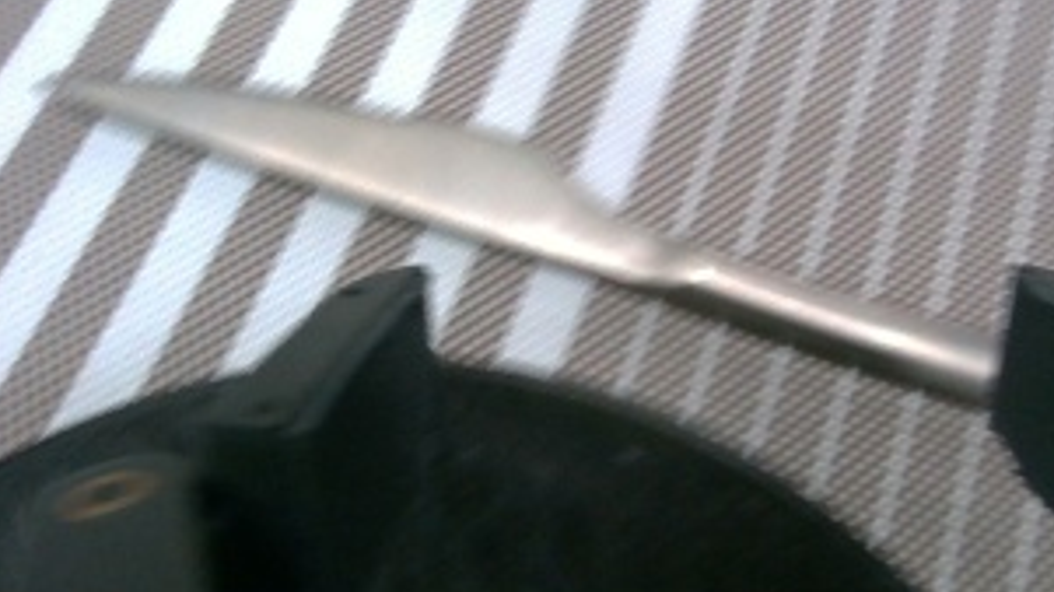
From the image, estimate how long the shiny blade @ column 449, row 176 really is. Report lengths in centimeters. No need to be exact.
around 10 cm
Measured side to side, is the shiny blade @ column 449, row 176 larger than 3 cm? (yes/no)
no
